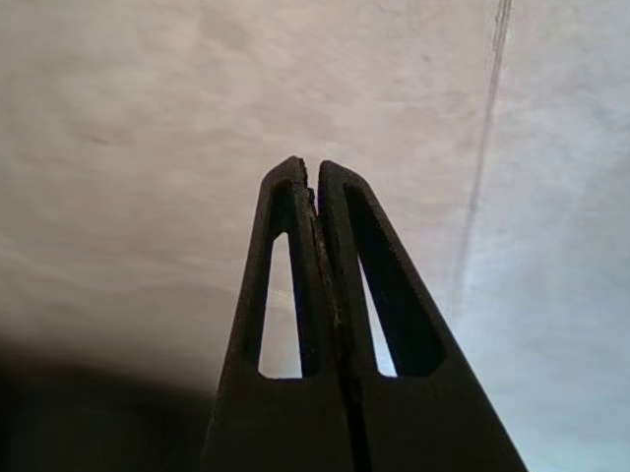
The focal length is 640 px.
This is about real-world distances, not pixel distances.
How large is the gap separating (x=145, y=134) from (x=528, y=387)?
41.4 centimetres

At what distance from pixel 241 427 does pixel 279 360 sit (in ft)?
1.44

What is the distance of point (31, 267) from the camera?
410mm

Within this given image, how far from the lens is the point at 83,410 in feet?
1.82

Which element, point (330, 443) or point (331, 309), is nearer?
point (330, 443)

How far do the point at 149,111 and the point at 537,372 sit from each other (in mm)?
399

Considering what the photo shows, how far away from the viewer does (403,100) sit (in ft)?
0.99

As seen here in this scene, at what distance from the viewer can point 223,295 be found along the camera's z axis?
442mm

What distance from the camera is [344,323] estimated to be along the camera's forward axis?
9.8 centimetres

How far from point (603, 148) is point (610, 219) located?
0.06 meters

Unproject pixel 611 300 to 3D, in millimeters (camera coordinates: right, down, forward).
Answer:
(204, 44, 458)

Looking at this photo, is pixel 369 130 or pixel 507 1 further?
pixel 369 130

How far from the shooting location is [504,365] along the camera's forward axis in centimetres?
53.6

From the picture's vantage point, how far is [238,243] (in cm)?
39.2

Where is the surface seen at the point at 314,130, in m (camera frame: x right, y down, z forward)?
(-0.001, -0.053, 0.316)

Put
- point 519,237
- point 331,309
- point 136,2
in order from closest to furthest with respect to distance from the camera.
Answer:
point 331,309, point 136,2, point 519,237

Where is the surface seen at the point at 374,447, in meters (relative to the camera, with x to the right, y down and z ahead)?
(0.007, 0.025, 0.078)

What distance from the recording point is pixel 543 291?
44.7cm

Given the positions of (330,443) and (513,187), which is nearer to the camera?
(330,443)

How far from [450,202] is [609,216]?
9.6 centimetres

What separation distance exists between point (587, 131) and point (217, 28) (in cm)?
18.9

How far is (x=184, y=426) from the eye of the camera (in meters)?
0.56

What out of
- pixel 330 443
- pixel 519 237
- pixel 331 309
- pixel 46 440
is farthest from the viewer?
pixel 46 440
